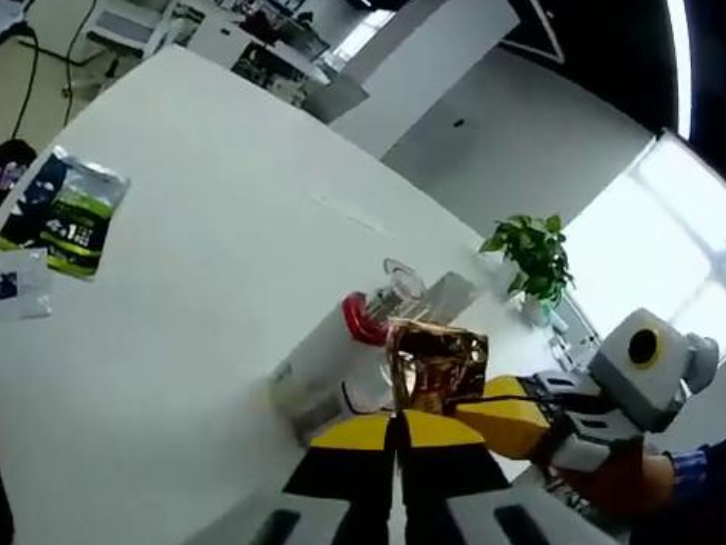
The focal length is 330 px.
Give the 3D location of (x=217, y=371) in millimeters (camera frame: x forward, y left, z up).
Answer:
(253, 127, -86)

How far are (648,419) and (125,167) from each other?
553 millimetres

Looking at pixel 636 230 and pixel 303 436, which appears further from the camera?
pixel 636 230

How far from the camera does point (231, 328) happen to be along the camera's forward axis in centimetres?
29.5

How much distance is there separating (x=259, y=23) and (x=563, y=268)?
2.457 metres

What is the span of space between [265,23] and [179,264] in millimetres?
2371

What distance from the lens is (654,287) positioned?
173.7cm

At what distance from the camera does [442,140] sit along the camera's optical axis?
342.3 centimetres

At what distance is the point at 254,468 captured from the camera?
212mm

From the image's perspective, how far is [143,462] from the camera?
0.512ft

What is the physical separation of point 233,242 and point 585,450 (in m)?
0.397

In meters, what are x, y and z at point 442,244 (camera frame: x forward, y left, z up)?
(1.057, -0.263, 0.095)

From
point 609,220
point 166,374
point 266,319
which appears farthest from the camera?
point 609,220

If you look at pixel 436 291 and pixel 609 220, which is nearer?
pixel 436 291

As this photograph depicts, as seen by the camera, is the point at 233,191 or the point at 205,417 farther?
the point at 233,191

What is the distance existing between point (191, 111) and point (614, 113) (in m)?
3.442

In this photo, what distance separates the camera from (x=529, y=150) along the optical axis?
2726 mm

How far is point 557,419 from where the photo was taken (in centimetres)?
13.4

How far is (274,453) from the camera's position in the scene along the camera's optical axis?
23.4 cm

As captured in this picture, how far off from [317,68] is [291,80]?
12.13 inches

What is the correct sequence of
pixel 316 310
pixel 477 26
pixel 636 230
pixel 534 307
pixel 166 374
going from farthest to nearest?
pixel 477 26
pixel 636 230
pixel 534 307
pixel 316 310
pixel 166 374

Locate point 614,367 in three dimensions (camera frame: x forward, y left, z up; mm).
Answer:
(163, -168, -66)

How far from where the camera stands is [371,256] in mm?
621
